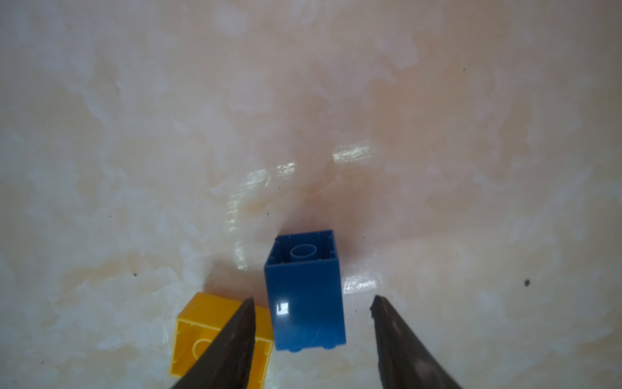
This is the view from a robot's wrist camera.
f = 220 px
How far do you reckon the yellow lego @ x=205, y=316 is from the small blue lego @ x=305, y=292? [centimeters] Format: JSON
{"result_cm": 5.5}
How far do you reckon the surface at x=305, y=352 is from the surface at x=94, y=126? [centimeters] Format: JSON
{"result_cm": 16.7}
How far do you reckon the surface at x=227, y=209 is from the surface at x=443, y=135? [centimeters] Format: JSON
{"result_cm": 12.0}
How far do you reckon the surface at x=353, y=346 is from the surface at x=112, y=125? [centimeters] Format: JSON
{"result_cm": 17.8}
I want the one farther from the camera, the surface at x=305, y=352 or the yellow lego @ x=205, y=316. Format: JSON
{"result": "surface at x=305, y=352"}
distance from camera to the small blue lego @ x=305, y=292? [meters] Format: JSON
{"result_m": 0.097}
